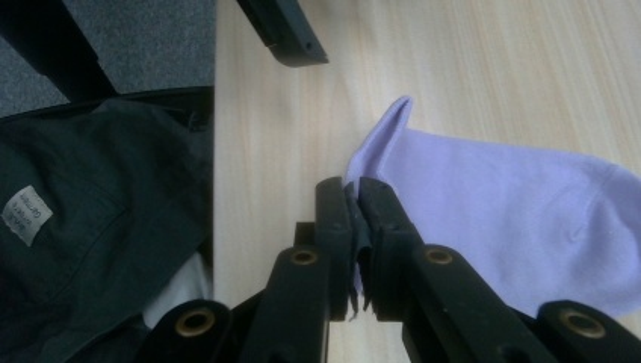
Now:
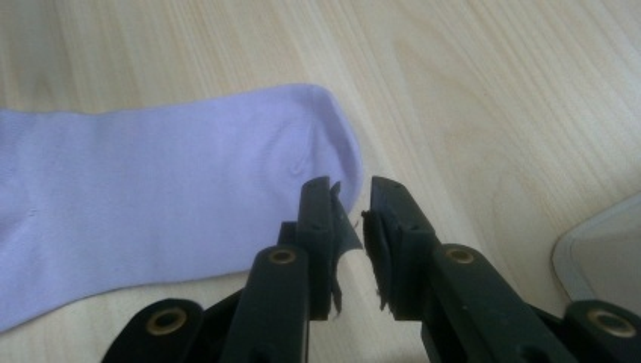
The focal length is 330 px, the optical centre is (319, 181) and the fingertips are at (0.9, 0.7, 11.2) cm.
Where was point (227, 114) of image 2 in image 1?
[513, 163]
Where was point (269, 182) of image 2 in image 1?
[546, 240]
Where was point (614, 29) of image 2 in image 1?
out of view
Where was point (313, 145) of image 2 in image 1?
[595, 219]
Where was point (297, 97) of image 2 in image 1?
[587, 169]
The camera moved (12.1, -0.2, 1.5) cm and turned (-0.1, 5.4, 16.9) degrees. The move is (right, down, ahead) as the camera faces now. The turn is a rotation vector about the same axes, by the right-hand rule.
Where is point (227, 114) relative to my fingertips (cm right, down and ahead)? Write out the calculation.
Match in image 1: (513, 163)
Lens distortion: small
With the camera's turn undone = (513, 163) rotated by (0.1, -5.4, -16.9) degrees = (461, 115)
Disparity in x = 461 - 227 = 234 px
Pixels from centre = 461 - 319 = 142 px
Depth = (focal length * move right - pixels from centre * move ahead) / disparity = (330 * 12.1 - 142 * 1.5) / 234 = (3993 - 213) / 234 = 3780 / 234 = 16.2 cm
Right of the camera = (x - centre x) * depth / focal length = (227 - 319) * 16.2 / 330 = -4.5 cm
Down from the camera = (y - centre y) * depth / focal length = (114 - 181) * 16.2 / 330 = -3.3 cm
Offset = (right, down, depth) - fingertips = (-4.5, -3.3, 16.2) - (0.9, 0.7, 11.2) = (-5.4, -4.0, 5.0) cm
Would closing now pinch that exact spot? no
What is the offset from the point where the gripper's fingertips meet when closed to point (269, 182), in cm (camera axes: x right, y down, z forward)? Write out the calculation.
Match in image 1: (546, 240)
Lens distortion: small
With the camera's turn undone = (546, 240) rotated by (0.1, -5.4, -16.9) degrees = (510, 176)
Disparity in x = 510 - 269 = 241 px
Pixels from centre = 510 - 319 = 191 px
Depth = (focal length * move right - pixels from centre * move ahead) / disparity = (330 * 12.1 - 191 * 1.5) / 241 = (3993 - 286.5) / 241 = 3706.5 / 241 = 15.4 cm
Right of the camera = (x - centre x) * depth / focal length = (269 - 319) * 15.4 / 330 = -2.3 cm
Down from the camera = (y - centre y) * depth / focal length = (182 - 181) * 15.4 / 330 = 0.0 cm
Offset = (right, down, depth) - fingertips = (-2.3, 0.0, 15.4) - (0.9, 0.7, 11.2) = (-3.2, -0.7, 4.2) cm
Would closing now pinch that exact spot? no
